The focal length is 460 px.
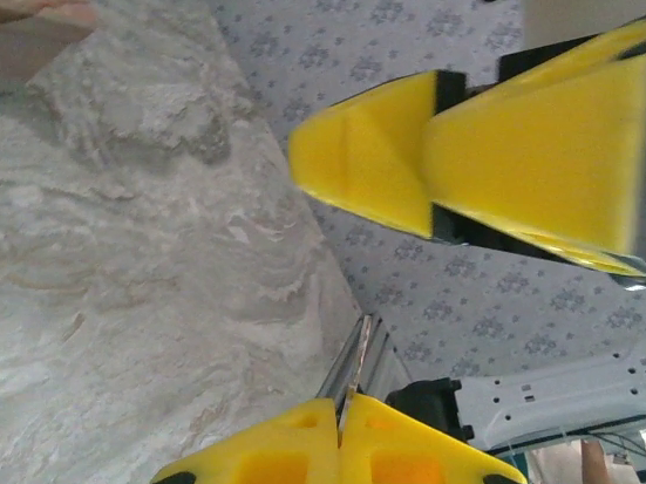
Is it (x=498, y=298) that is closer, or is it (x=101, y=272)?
(x=101, y=272)

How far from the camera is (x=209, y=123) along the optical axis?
1.820ft

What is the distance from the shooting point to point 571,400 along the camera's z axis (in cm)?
40.6

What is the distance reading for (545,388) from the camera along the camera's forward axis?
0.42 meters

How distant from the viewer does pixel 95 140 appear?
0.38 meters

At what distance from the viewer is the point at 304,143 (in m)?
0.14

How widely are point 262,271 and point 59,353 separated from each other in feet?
0.87

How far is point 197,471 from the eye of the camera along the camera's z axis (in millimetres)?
64

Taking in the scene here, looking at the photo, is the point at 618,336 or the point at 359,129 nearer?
the point at 359,129

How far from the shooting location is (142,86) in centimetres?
46.8

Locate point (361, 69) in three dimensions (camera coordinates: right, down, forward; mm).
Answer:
(60, -268, 720)

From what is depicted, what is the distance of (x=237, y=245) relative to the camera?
50.3 cm

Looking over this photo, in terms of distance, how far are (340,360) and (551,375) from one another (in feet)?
0.88

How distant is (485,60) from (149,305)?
576 millimetres

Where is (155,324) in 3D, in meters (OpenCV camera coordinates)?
(-0.130, 0.064, 0.356)

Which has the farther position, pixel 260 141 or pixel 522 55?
pixel 260 141

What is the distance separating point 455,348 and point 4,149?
695 millimetres

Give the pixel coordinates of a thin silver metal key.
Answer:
(352, 359)
